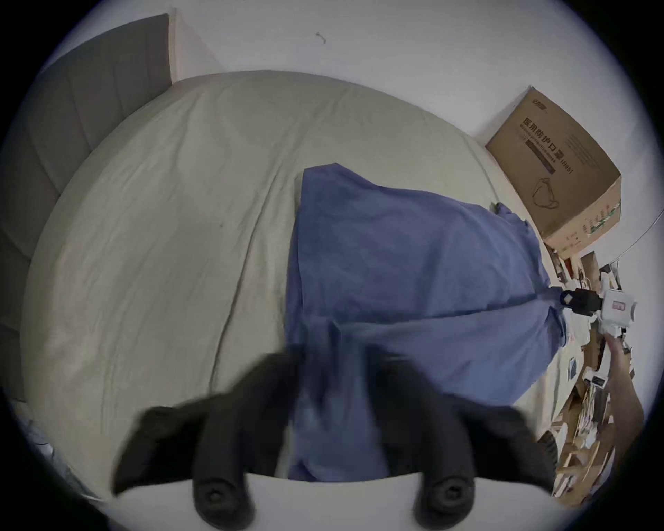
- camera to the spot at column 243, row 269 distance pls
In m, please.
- 0.161 m
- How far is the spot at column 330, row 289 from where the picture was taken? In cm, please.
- 17.4 cm
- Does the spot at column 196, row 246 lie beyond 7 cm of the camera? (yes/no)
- yes
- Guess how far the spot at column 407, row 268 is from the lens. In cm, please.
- 19.7 cm
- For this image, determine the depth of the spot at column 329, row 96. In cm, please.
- 38.9 cm
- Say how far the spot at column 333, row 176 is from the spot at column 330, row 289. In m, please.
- 0.145 m
